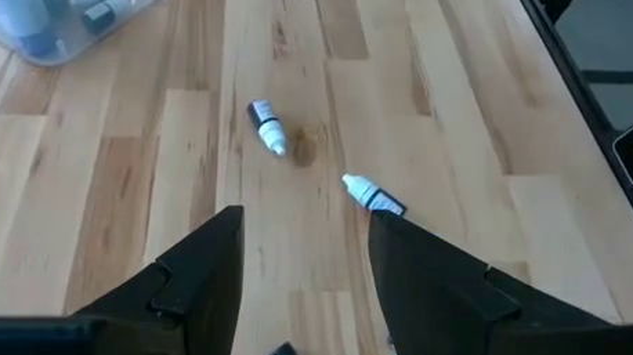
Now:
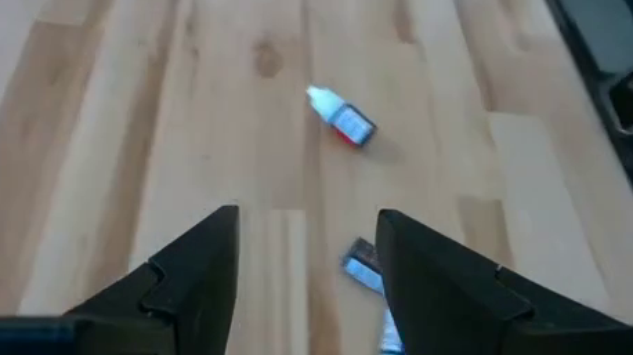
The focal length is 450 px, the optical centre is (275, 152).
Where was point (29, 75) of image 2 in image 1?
[103, 188]
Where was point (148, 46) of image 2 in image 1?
[198, 148]
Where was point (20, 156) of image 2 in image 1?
[105, 265]
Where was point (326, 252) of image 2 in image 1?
[373, 328]
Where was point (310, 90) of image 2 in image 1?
[345, 178]
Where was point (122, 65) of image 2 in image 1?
[179, 170]
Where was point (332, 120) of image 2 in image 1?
[367, 206]
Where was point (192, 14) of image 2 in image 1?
[232, 113]
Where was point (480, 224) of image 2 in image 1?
hidden
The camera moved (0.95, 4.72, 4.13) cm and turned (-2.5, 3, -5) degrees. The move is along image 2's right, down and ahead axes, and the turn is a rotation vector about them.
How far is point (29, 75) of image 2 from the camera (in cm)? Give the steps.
Match in image 1: (103, 188)
Lens distortion: small
Corrected for the turn = (103, 188) rotated by (2.5, -3, 5) degrees = (74, 152)
Parallax in y = 152 − 75 = 77 px
Pixels from centre = 152 − 152 = 0 px
Depth = (focal length × move down − pixels from centre × move ahead) / parallax = (450 × 4.72 − 0 × 4.13) / 77 = (2124 − 0) / 77 = 2124 / 77 = 27.6 cm
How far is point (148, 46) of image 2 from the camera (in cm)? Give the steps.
Match in image 1: (198, 148)
Lens distortion: small
Corrected for the turn = (198, 148) rotated by (2.5, -3, 5) degrees = (175, 120)
Parallax in y = 120 − 46 = 74 px
Pixels from centre = 120 − 152 = -32 px
Depth = (focal length × move down − pixels from centre × move ahead) / parallax = (450 × 4.72 − (-32) × 4.13) / 74 = (2124 − (-132.16)) / 74 = 2256.16 / 74 = 30.5 cm
